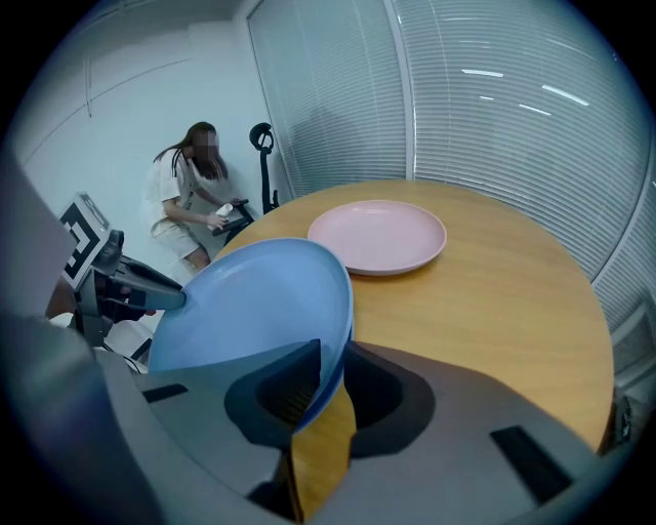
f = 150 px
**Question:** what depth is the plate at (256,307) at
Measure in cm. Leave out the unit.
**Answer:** 18.2

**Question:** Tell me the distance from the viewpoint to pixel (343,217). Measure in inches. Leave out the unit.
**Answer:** 14.4

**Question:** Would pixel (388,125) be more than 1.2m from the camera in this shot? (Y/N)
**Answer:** N

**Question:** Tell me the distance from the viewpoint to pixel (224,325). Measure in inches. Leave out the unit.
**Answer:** 6.5

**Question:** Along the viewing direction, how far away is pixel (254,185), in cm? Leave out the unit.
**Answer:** 126.0

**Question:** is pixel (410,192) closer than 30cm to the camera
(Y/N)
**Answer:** N

